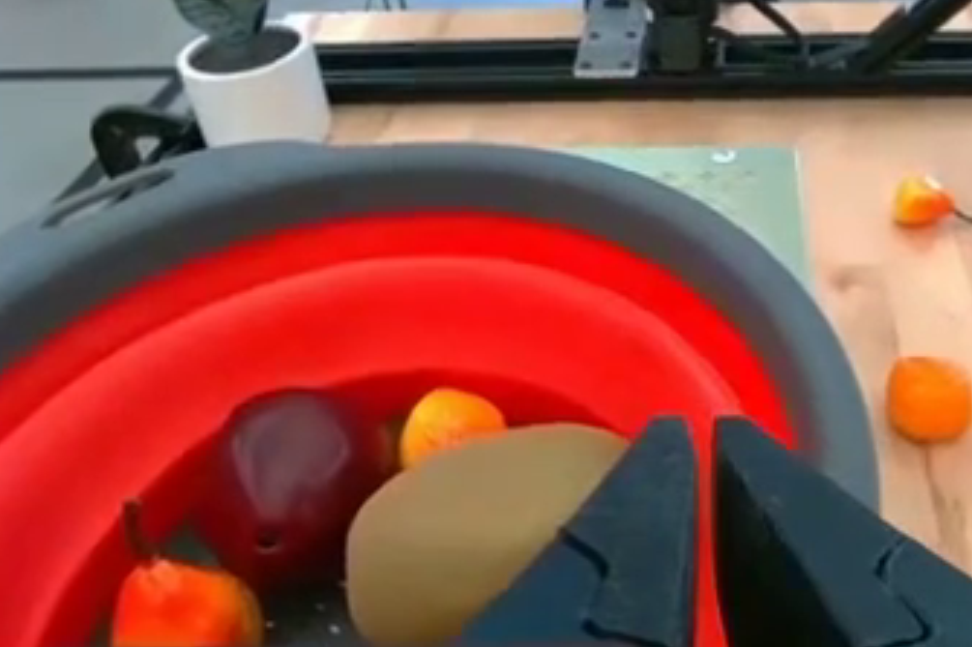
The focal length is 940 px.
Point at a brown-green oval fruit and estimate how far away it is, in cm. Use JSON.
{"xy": [462, 520], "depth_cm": 18.4}
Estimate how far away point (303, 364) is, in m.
0.247
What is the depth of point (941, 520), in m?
0.416
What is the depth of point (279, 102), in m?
0.671
